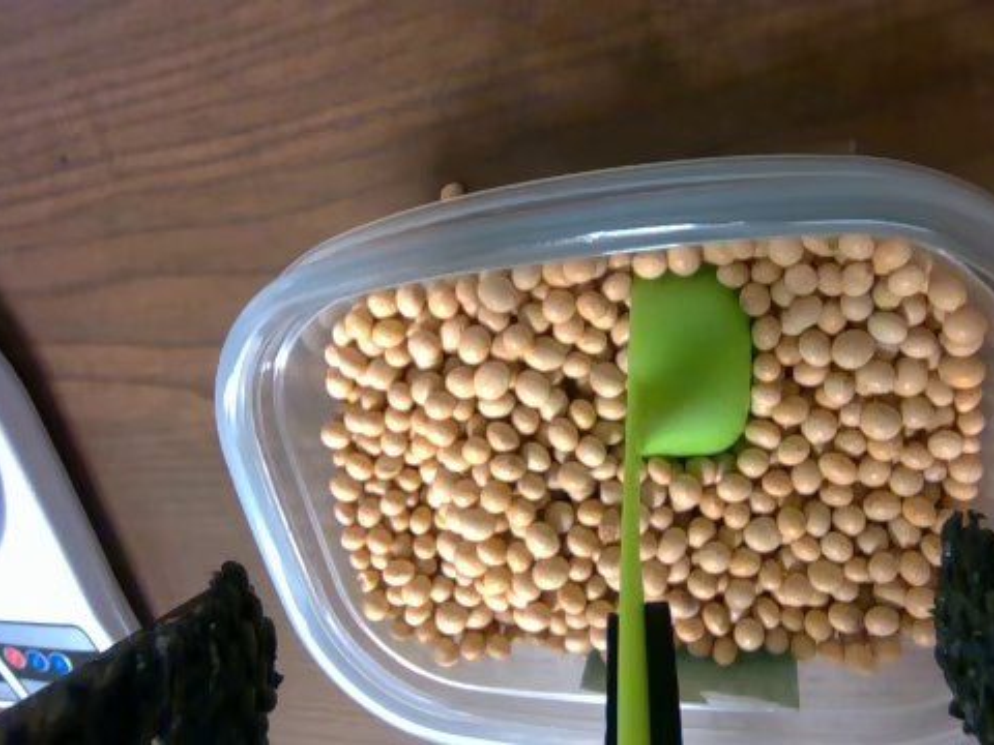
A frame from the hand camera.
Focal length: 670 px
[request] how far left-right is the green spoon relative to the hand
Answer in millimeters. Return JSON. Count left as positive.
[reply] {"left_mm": -22}
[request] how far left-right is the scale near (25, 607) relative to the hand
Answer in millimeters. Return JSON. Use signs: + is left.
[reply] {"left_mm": 225}
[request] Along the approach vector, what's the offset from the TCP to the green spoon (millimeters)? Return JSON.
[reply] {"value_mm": 45}
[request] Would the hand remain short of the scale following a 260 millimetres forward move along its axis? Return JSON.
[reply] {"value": false}
